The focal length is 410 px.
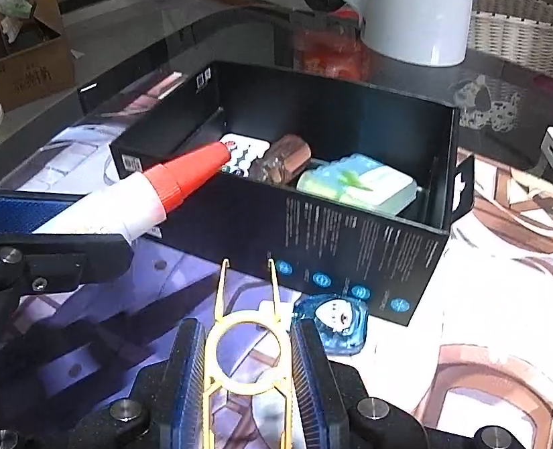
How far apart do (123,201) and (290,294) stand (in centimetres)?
11.8

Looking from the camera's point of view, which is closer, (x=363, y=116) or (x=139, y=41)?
(x=363, y=116)

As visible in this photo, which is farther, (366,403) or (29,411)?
(29,411)

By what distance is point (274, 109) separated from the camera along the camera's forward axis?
292 mm

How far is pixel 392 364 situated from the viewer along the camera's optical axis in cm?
19.7

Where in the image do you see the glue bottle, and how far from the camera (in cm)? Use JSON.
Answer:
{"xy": [141, 200], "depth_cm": 14.2}

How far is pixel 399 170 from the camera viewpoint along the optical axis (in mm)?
282

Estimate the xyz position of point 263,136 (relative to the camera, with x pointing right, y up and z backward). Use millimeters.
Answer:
(-10, 68, -312)

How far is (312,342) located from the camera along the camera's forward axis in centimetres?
10.9

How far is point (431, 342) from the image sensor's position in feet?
0.674

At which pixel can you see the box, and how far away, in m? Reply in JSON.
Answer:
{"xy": [362, 230], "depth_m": 0.177}

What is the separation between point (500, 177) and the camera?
11.87 inches

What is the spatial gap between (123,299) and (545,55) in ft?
3.335

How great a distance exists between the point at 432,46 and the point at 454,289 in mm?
344

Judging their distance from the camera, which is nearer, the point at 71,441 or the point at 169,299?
the point at 71,441

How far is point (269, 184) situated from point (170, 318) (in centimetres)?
9.5

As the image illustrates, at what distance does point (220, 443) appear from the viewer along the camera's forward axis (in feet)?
0.554

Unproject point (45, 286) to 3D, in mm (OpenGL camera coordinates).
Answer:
(-69, -19, -109)

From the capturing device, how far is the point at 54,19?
1.325 m

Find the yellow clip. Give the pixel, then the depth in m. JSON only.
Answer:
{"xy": [247, 370], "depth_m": 0.196}
